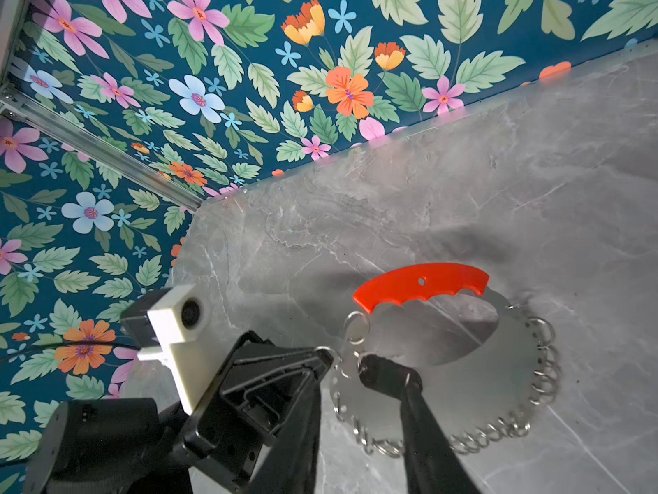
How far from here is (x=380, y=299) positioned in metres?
0.224

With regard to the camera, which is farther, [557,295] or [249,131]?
[249,131]

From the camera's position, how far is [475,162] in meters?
0.312

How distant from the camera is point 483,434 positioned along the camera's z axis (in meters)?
0.200

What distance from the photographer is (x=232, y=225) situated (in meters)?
0.633

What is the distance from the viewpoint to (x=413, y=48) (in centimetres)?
33.0

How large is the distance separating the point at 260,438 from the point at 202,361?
2.83 inches

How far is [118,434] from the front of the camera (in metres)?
0.232

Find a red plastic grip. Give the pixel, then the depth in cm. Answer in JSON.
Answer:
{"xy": [418, 285], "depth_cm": 22.2}

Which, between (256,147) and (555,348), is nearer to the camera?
(555,348)

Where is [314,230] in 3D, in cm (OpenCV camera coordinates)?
(-1.9, -2.5, 45.0)

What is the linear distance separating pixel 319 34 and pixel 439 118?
7.73 inches

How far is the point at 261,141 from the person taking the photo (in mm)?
555

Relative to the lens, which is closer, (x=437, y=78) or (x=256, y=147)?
(x=437, y=78)

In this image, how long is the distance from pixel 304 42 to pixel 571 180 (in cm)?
35.0

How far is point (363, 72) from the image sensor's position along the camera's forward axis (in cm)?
37.6

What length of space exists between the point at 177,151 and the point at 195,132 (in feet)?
0.341

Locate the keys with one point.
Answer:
[385,371]

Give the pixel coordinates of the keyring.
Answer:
(513,428)

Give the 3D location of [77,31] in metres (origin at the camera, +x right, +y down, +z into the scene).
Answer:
(-0.367, -0.298, 0.443)
